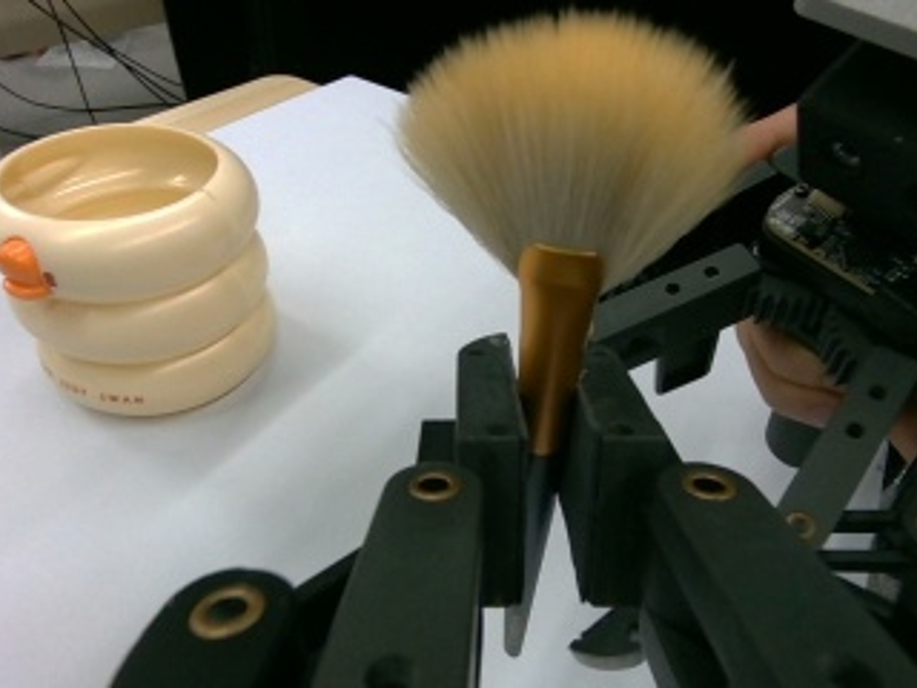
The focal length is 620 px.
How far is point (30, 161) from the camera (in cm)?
25.2
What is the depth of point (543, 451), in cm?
9.2
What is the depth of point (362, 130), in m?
0.511
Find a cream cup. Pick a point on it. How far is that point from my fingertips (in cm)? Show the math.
Where the fingertips would meet: at (534, 385), depth ≈ 11.4 cm
Cream cup: at (124, 265), depth ≈ 21.9 cm
Forward = object depth - fingertip depth = 21.9 - 11.4 = 10.5 cm
Right of the fingertips ≈ -13.6 cm
Down from the fingertips ≈ -3.6 cm
Straight-line distance = sqrt(forward^2 + right^2 + down^2) = sqrt(10.5^2 + (-13.6)^2 + (-3.6)^2) = 17.6 cm
